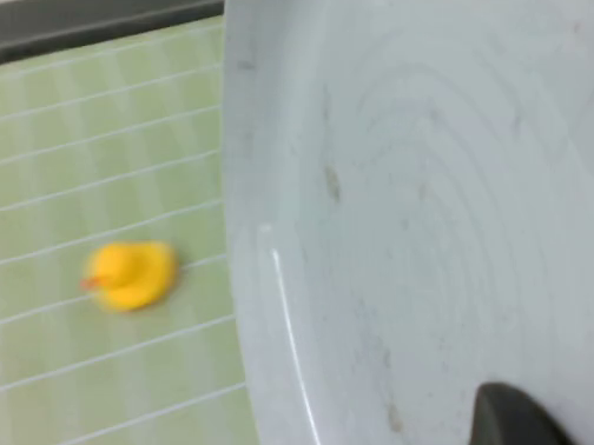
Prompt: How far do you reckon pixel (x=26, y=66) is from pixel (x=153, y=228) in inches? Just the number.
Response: 8.4

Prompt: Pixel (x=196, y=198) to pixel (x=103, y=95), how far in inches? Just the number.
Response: 5.4

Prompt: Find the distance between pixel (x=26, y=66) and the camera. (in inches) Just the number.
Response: 23.7

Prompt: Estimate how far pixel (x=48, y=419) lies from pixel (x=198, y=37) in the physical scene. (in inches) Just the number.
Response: 13.5

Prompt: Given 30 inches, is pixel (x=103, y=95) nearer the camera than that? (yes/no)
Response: yes

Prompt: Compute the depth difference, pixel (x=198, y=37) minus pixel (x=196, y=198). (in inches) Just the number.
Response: 4.1

